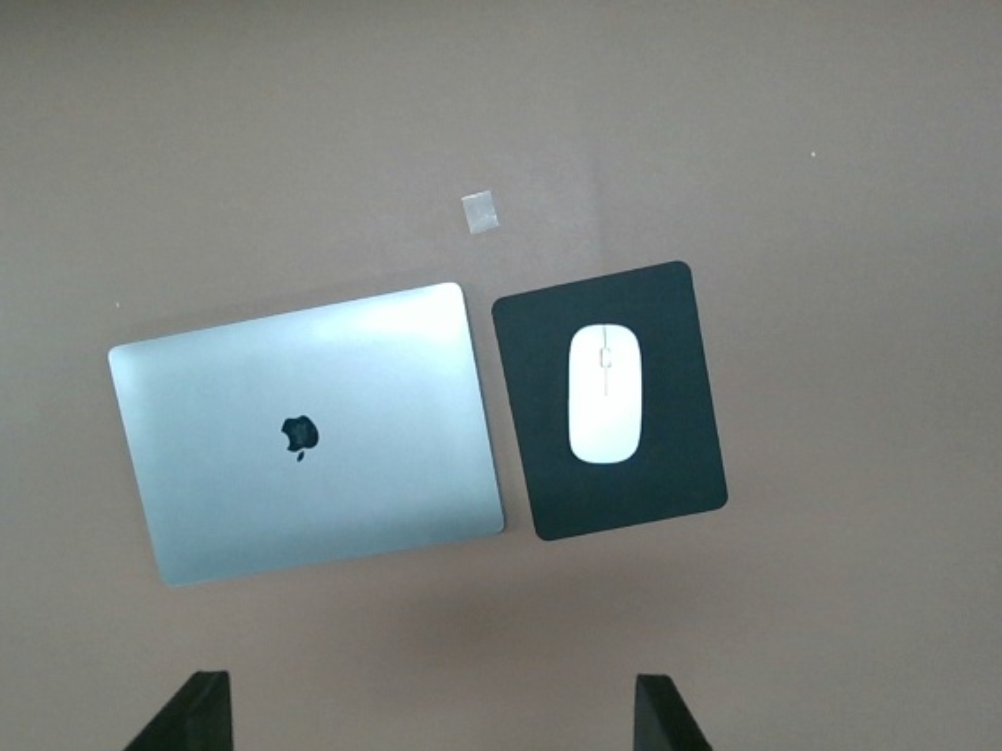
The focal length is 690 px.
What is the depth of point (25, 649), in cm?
61.7
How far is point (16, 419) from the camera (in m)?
0.591
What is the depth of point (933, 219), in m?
0.535
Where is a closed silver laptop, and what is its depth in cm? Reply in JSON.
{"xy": [310, 433], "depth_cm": 56.8}
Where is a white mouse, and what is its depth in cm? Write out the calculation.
Location: (607, 394)
Edge pixels: (605, 326), (605, 463)
Size in the image = 463 − 326 = 137 px
Actual size ≈ 11.3 cm
Depth = focal length × actual size / size in the image = 690 × 11.3 / 137 = 56.9 cm
